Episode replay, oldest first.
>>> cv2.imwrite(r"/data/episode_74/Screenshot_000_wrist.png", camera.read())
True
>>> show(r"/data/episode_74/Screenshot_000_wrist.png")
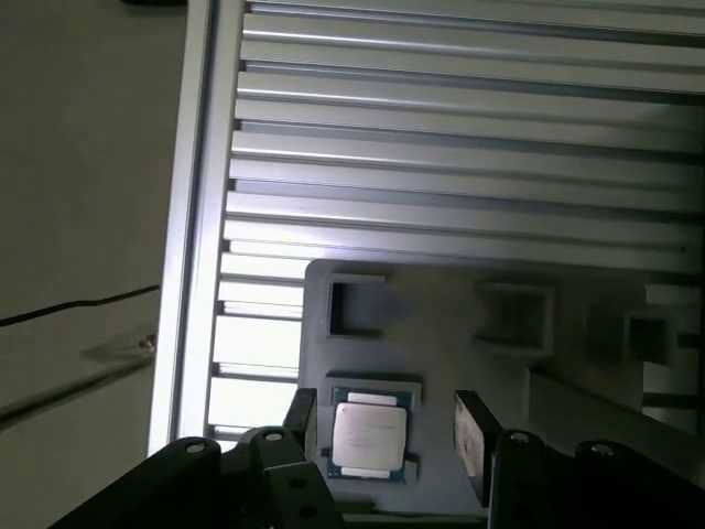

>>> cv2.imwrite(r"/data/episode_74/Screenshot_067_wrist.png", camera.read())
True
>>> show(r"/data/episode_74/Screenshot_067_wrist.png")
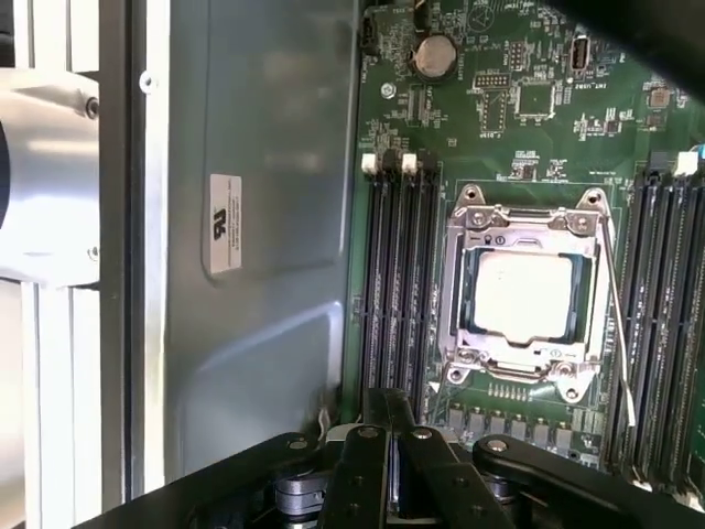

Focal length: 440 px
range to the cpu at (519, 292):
20.6 centimetres
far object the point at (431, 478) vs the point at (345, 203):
the point at (345, 203)
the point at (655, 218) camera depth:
19.1 centimetres
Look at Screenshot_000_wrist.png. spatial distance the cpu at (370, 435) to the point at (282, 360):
7.2 centimetres
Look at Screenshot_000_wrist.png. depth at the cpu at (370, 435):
25.5 centimetres
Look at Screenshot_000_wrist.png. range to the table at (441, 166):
28.4 centimetres
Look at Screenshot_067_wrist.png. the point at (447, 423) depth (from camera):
22.9 centimetres
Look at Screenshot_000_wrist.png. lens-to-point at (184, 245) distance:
27.8 centimetres
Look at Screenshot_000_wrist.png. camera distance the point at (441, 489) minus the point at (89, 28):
-87.0 centimetres
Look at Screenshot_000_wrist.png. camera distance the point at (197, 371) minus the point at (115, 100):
-85.5 centimetres
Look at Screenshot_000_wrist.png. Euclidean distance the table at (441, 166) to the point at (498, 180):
3.8 centimetres
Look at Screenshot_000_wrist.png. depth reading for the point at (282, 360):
27.8 centimetres
